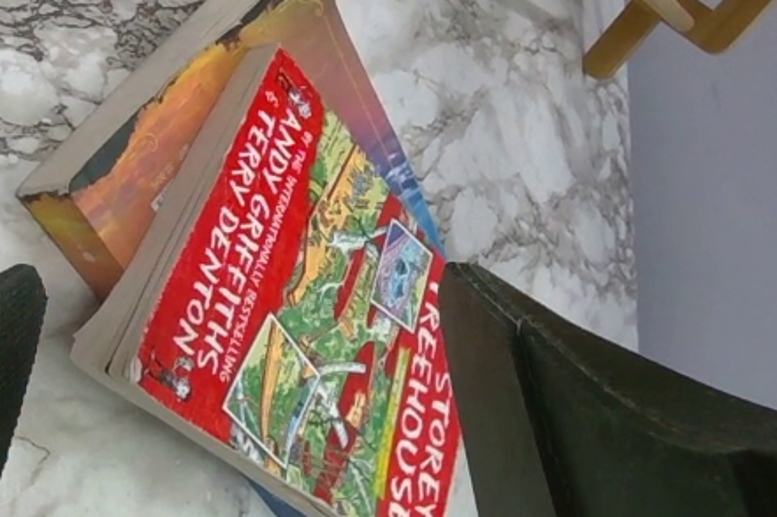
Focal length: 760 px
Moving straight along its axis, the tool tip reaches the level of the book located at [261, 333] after 45 millimetres.
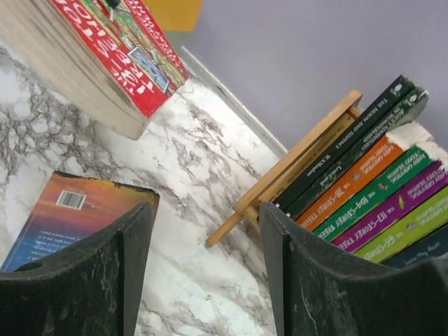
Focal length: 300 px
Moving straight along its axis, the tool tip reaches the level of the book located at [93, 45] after 79 millimetres.
